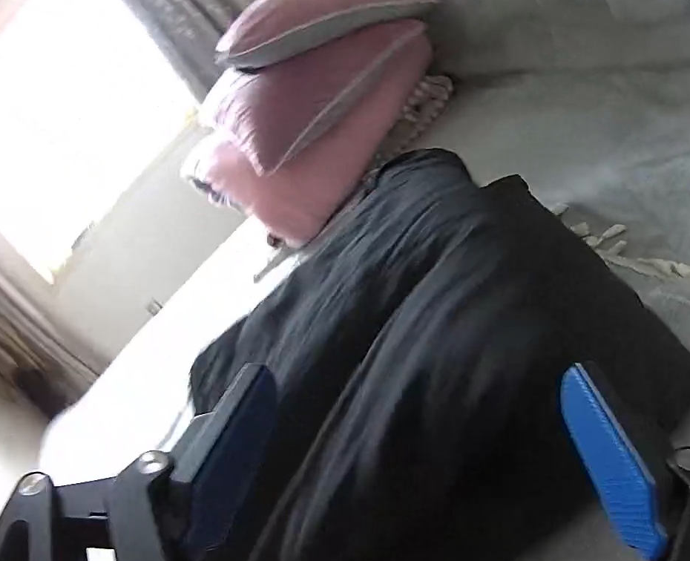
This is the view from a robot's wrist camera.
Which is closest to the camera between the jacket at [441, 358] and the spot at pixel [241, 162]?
The jacket at [441, 358].
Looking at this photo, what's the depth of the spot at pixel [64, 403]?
About 2.3 m.
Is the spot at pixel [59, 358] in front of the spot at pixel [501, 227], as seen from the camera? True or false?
False.
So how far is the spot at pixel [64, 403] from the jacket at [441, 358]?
About 2.8 m.
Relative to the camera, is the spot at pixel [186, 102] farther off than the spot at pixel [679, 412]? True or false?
True.
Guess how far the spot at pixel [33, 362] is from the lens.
About 2.1 m.
